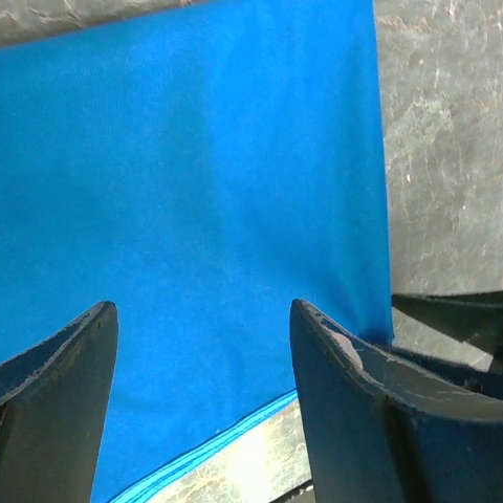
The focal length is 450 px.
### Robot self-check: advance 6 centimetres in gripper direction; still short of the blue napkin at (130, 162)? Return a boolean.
true

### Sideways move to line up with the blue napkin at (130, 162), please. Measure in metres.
About 0.031 metres to the left.

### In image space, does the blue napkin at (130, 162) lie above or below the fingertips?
In the photo, the blue napkin at (130, 162) is above the fingertips.

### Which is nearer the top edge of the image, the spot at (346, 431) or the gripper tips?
The gripper tips are closer to the top edge than the spot at (346, 431).

